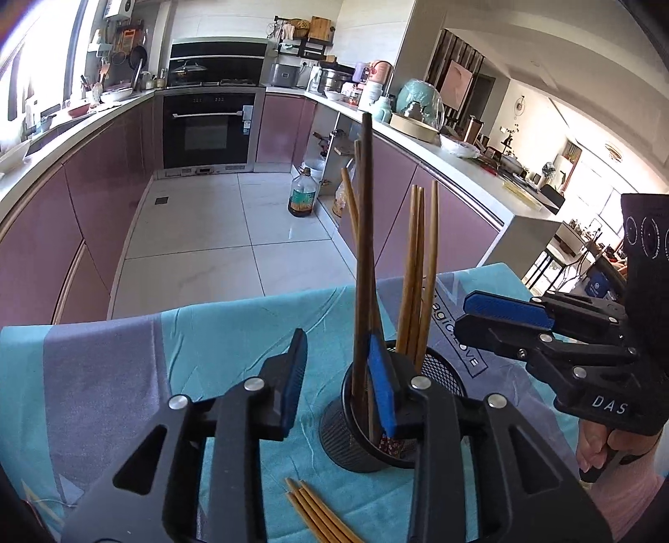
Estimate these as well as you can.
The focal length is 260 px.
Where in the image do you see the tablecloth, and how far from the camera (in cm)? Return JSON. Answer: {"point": [126, 376], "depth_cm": 16.0}
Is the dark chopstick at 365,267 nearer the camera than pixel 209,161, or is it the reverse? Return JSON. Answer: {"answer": "dark chopstick at 365,267"}
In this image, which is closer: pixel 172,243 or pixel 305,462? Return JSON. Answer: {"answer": "pixel 305,462"}
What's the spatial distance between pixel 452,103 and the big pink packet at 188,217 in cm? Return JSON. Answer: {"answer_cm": null}
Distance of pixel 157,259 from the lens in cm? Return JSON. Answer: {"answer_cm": 115.9}
